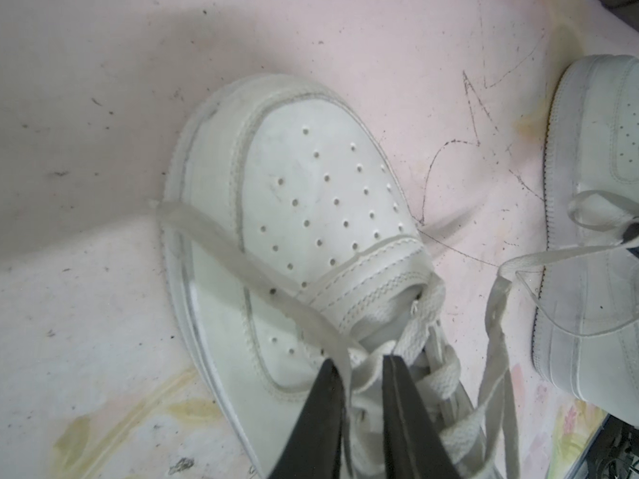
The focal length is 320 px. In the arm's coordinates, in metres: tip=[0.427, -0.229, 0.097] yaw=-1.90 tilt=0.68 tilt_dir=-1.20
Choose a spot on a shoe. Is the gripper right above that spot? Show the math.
Shoe: at (300, 274)
Going straight down, the gripper lands at: (363, 375)
Gap right in the picture ≈ -0.011 m
Gap up in the picture ≈ 0.026 m
Picture right, in the arm's axes = (cos(yaw), sin(yaw)) = (cos(-1.90), sin(-1.90)) = (-0.323, -0.946)
Picture up, in the arm's axes = (-sin(yaw), cos(yaw)) = (0.946, -0.323)
Move = gap right × picture right + gap up × picture up = -0.011 × (-0.323, -0.946) + 0.026 × (0.946, -0.323) = (0.028, 0.002) m
Target = tip + move = (0.427, -0.229) + (0.028, 0.002) = (0.455, -0.227) m
Distance to move = √(0.028² + 0.002²) = 0.028 m
Lined up (within 0.02 m)? 0.028 ≥ 0.02, so no
